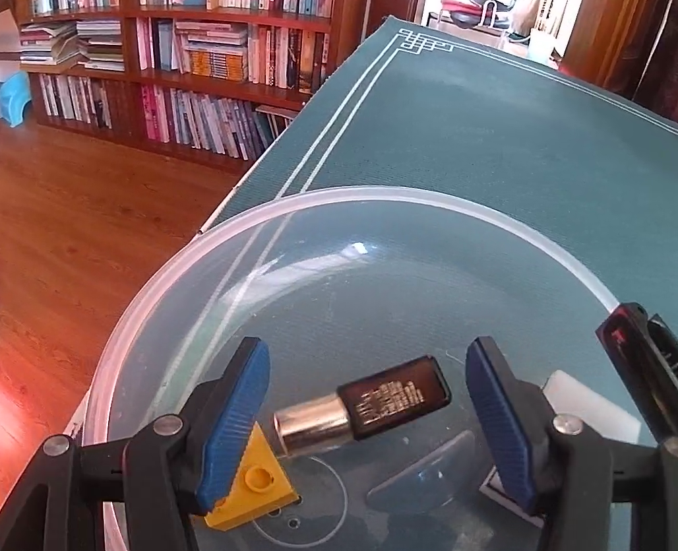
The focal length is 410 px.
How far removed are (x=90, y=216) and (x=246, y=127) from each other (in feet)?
2.031

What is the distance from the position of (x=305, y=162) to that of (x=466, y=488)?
0.692 feet

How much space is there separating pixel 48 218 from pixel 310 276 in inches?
55.08

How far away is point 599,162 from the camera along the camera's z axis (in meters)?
0.302

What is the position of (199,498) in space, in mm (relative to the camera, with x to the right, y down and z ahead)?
(-27, 43, 67)

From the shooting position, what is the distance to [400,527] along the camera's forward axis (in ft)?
0.413

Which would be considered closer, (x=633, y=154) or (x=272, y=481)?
(x=272, y=481)

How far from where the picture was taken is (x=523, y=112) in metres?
0.340

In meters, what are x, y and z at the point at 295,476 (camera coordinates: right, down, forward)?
(-0.017, 0.074, 0.136)

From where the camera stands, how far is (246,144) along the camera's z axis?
1.334 metres

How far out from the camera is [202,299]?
6.35 inches

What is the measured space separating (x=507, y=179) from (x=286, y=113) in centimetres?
106.6

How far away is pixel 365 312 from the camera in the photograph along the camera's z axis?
18.3 centimetres

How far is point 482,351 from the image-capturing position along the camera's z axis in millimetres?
107

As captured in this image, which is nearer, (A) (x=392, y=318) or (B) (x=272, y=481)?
(B) (x=272, y=481)

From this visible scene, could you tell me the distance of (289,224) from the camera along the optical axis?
0.589 feet

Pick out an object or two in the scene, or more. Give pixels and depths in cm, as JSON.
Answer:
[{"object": "white block", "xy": [590, 402], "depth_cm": 13.0}]

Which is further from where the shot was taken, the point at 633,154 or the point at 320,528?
the point at 633,154
